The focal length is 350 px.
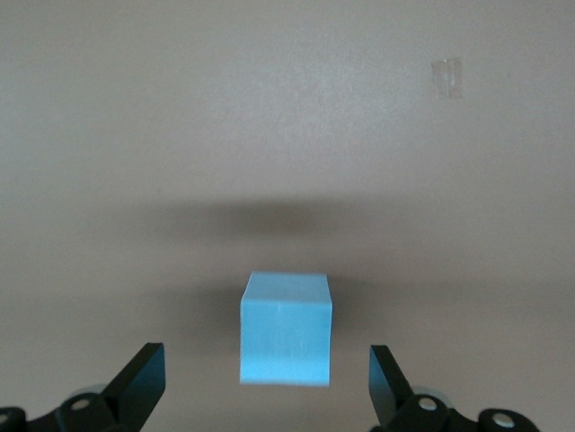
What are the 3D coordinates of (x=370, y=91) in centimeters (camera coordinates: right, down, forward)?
(5.9, -9.4, 25.4)

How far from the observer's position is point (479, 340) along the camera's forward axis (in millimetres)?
291

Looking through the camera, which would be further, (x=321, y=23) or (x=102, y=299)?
(x=102, y=299)

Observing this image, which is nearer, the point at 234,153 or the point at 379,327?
the point at 234,153

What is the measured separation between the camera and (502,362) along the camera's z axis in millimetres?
295

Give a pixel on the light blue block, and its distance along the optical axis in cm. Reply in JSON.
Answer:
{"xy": [286, 328], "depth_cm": 22.6}

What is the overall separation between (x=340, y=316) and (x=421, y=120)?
0.545 feet

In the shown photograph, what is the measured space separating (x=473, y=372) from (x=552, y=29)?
0.272m

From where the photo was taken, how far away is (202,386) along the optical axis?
30.1 cm

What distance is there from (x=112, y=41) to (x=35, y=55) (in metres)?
0.057

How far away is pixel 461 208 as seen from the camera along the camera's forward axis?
0.886 feet

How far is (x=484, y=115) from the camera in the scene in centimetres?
25.7

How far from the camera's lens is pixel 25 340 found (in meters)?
0.293

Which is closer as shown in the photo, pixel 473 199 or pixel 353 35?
pixel 353 35

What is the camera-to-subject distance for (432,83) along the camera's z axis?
0.253 meters

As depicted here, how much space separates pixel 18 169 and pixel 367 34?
0.281 metres

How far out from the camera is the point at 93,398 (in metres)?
0.108

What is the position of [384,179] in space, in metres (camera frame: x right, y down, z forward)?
(0.072, -0.031, 0.266)
